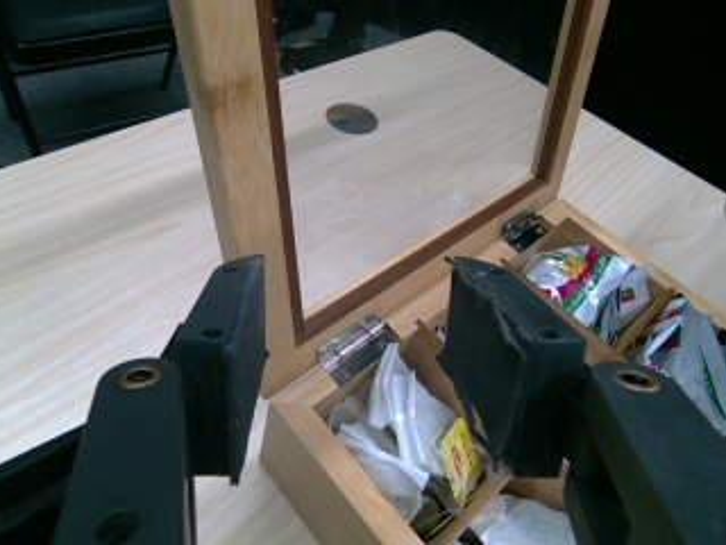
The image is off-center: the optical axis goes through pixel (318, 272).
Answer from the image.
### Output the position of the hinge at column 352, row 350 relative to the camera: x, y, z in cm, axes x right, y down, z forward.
1.5, 3.4, 21.7

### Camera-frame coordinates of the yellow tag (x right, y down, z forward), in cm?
6.0, 7.8, 20.7

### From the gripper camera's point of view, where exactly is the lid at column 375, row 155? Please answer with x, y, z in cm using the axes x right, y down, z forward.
2.3, -4.6, 19.5

